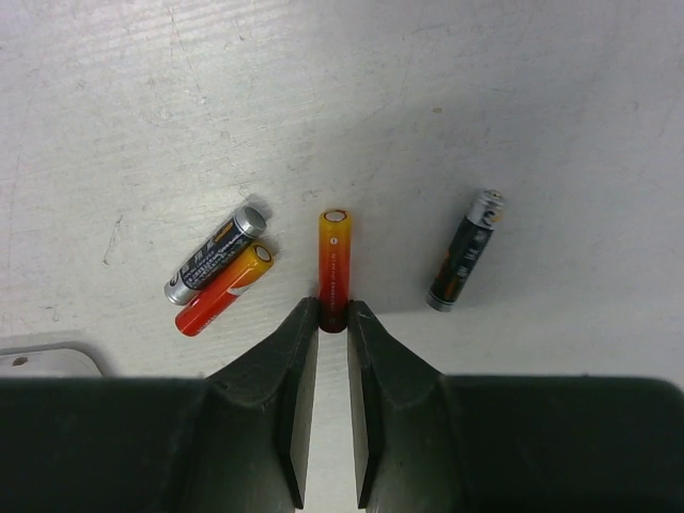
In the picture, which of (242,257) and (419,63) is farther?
(242,257)

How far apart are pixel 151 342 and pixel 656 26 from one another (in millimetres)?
187

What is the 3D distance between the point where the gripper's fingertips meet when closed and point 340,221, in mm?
36

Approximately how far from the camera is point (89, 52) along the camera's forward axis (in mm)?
110

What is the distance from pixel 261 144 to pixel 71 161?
0.058 metres

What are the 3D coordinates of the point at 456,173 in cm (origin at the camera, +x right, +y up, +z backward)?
(3.5, 2.4, -12.6)

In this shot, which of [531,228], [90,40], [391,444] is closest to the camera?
[391,444]

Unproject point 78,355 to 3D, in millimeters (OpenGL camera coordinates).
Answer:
(-101, -39, -161)

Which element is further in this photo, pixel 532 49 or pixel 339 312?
pixel 339 312

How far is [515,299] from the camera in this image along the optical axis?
150mm

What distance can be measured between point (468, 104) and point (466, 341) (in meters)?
0.087

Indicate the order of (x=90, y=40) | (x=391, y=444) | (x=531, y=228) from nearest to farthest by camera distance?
(x=391, y=444), (x=90, y=40), (x=531, y=228)

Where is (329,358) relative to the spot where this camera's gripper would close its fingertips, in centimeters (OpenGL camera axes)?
(-0.1, -2.2, -1.6)

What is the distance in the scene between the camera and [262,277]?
145mm

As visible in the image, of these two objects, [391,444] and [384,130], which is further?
[384,130]

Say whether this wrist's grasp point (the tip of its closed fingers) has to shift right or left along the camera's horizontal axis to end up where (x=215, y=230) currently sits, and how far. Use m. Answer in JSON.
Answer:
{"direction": "left", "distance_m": 0.037}

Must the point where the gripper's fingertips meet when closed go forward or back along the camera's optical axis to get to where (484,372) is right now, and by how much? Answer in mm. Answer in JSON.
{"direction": "forward", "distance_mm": 18}

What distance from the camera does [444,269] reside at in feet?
0.448

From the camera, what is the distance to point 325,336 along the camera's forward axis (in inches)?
6.27

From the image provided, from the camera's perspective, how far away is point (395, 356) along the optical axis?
0.301 feet

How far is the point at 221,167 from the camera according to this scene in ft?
0.412

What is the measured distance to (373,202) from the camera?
5.15 inches

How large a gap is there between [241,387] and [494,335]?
11.4 centimetres

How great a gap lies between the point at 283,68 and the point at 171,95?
3.2 centimetres

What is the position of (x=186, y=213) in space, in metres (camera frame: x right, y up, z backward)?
(-0.049, 0.013, -0.133)

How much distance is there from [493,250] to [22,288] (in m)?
0.165

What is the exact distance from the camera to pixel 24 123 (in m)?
0.119
